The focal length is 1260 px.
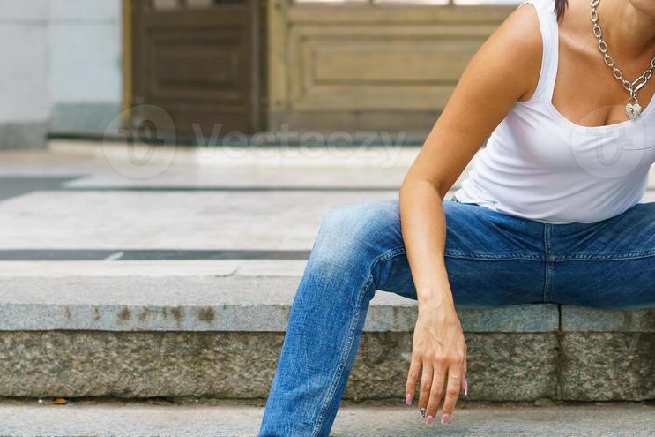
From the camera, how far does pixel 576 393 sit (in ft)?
7.53

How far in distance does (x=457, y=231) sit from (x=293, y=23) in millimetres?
3928

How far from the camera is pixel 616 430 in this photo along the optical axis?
6.96 ft

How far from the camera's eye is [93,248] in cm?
315

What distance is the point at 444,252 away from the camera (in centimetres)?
210

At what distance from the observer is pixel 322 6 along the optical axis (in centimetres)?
588

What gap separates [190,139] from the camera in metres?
5.87

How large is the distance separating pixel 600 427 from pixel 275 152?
3651mm

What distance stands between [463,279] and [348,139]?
3.62m

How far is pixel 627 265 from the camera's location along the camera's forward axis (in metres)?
2.12

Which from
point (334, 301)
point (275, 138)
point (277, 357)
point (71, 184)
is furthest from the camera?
point (275, 138)

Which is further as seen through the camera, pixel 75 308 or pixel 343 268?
pixel 75 308

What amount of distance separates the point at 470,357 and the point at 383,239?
363mm

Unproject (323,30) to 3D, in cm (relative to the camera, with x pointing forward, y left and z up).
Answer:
(590, 2, 88)

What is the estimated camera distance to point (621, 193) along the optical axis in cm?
212

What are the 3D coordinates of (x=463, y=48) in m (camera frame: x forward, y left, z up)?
(5.83, -0.63, 0.79)

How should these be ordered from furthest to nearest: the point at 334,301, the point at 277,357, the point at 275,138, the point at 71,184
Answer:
1. the point at 275,138
2. the point at 71,184
3. the point at 277,357
4. the point at 334,301

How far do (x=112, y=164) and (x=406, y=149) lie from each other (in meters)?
1.36

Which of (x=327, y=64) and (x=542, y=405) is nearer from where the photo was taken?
(x=542, y=405)

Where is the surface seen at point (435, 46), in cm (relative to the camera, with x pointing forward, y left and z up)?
(585, -51, 80)

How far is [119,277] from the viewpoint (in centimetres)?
265

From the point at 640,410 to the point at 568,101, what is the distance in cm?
60

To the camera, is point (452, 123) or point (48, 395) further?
point (48, 395)
